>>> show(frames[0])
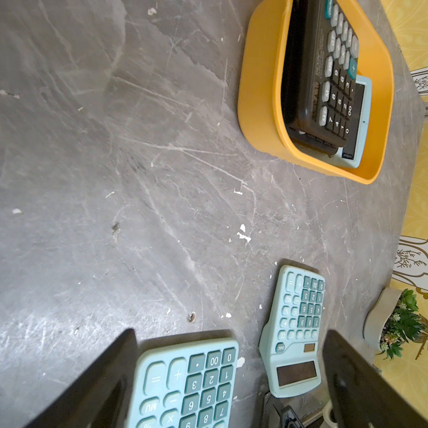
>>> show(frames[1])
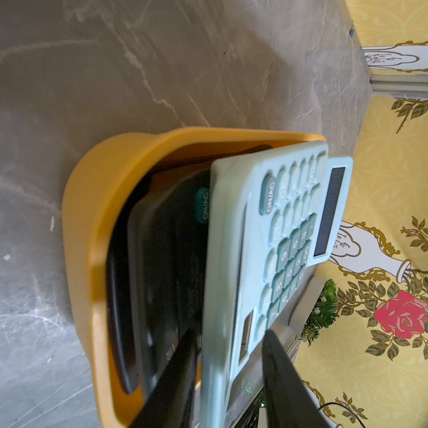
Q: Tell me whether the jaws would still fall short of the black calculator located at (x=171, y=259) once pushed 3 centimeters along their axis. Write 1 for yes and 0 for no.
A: 0
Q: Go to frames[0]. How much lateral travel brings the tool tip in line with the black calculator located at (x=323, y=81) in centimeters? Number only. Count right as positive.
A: 9.1
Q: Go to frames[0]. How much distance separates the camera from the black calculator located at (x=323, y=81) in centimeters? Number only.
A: 22.5
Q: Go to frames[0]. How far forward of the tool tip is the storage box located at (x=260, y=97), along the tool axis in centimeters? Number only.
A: 15.9
